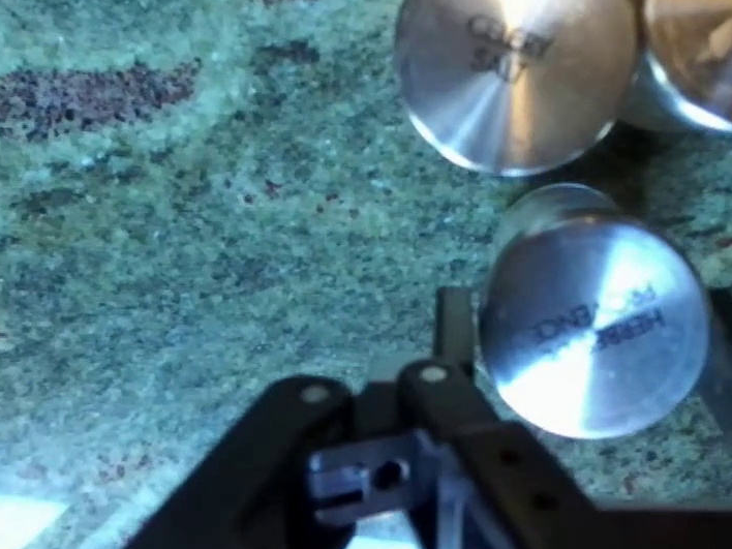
Tell me the width of the spice jar @ column 601, row 362 in the real world. A rough figure will do.
My estimate is 47 mm.

Tell me the distance between the camera and the spice jar @ column 601, row 362. A rough figure will do.
It's about 155 mm away.

